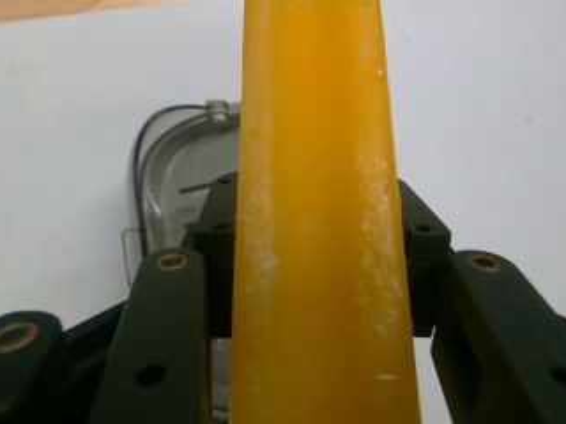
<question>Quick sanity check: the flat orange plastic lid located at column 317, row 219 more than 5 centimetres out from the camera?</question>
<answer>yes</answer>
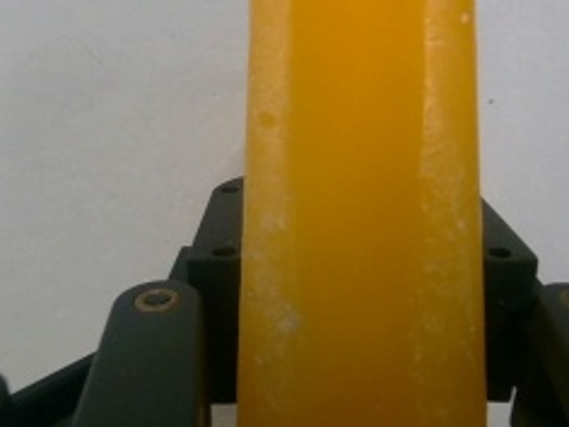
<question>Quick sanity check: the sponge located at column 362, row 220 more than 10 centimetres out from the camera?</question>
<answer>no</answer>
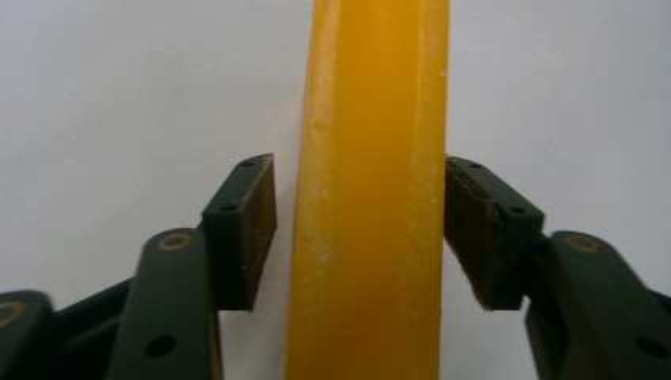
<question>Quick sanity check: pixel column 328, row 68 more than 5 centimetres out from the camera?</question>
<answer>yes</answer>
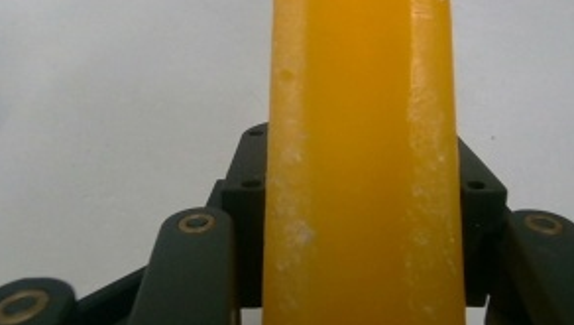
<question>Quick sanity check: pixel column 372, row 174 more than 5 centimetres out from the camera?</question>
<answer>yes</answer>
